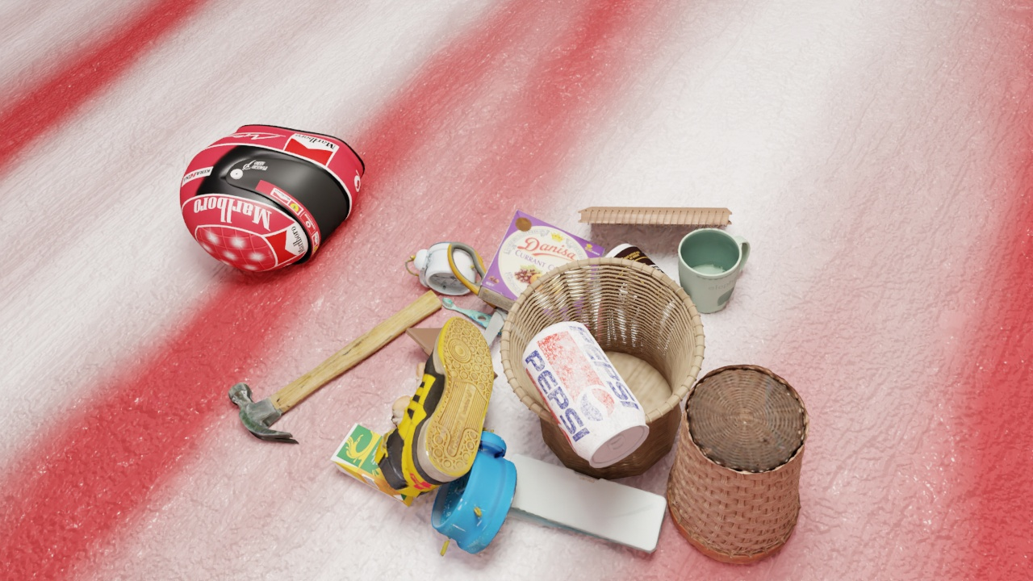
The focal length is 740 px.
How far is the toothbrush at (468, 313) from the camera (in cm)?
110.5
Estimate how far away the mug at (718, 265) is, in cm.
103.3
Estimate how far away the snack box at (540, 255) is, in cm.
106.8
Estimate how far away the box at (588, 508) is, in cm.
89.3
